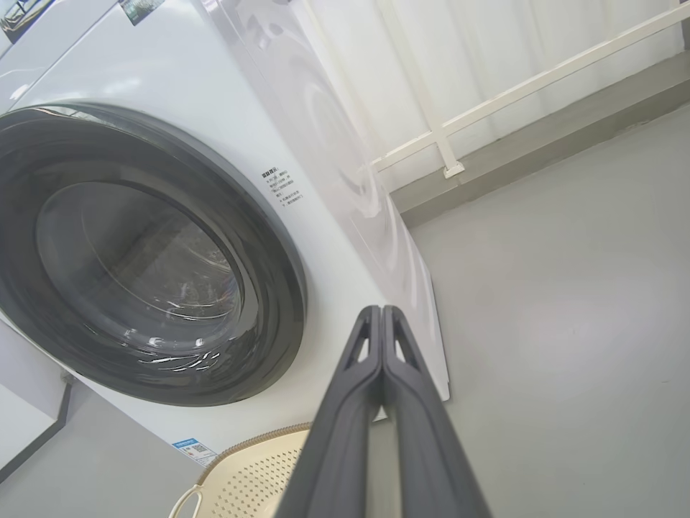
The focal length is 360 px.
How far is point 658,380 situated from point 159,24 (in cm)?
72.6

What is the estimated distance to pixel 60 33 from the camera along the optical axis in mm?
364

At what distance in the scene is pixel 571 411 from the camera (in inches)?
18.50

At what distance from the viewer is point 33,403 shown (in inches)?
58.98

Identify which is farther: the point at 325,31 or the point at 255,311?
the point at 325,31

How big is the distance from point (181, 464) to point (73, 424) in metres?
0.923

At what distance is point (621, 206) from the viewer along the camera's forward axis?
0.741m

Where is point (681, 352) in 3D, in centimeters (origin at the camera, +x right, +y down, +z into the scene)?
(46.9, 13.2, 44.4)

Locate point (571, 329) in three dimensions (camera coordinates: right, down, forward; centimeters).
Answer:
(39.0, 12.3, 57.4)

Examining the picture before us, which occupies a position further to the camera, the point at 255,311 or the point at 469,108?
the point at 469,108

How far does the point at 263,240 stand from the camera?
0.430 m

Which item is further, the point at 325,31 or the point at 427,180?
the point at 427,180

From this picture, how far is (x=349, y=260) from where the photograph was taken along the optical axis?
0.461 m

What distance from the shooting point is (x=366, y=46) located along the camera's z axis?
1.046m

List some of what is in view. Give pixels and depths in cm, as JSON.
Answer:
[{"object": "white washing machine", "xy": [185, 79], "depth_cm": 36.8}, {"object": "cream basket", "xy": [250, 478], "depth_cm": 62.7}, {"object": "white railing", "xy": [523, 93], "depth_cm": 102.4}]

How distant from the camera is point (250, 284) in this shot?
0.477 meters

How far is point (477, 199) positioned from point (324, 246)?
2.665 feet

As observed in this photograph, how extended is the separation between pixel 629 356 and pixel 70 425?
6.327 feet
